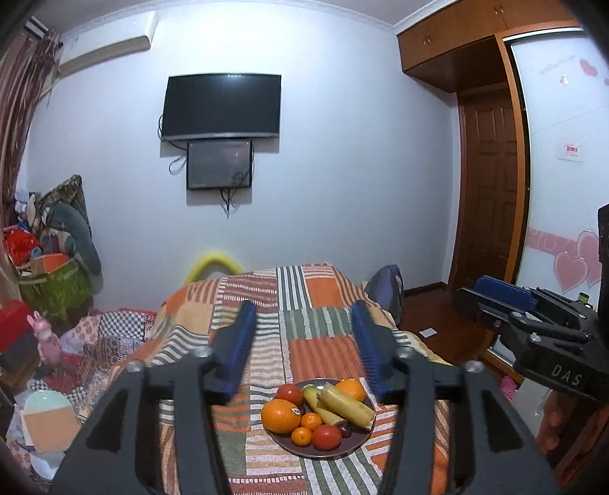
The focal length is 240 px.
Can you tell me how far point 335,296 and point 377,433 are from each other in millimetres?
522

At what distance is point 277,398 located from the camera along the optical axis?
15.02 inches

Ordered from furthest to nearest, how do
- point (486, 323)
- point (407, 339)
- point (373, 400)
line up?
point (407, 339), point (373, 400), point (486, 323)

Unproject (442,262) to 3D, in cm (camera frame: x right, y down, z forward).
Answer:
(141.3, 15.3, 216.8)

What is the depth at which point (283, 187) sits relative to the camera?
1.508m

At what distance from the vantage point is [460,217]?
1933mm

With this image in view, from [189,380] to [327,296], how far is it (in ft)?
2.492

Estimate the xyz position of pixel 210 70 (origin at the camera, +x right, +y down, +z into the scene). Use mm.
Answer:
(-613, -1146, 1155)

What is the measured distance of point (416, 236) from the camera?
76.96 inches

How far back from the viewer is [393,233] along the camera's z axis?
1862 mm

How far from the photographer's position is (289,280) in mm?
879

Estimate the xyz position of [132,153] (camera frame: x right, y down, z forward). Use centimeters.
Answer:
(-108.8, -58.7, 114.7)

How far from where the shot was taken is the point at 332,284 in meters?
0.878

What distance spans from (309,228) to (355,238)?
373 mm

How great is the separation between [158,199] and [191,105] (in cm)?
61.4

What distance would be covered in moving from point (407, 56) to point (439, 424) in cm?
230.6

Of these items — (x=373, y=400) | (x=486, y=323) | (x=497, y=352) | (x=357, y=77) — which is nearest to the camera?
(x=486, y=323)

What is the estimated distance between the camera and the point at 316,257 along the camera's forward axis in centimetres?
170.4

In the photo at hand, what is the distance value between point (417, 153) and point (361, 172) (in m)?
0.600

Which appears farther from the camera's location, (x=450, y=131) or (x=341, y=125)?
(x=450, y=131)

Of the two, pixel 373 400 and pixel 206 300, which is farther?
pixel 206 300

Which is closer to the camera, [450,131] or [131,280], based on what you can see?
[131,280]

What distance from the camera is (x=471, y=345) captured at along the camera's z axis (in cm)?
130.2
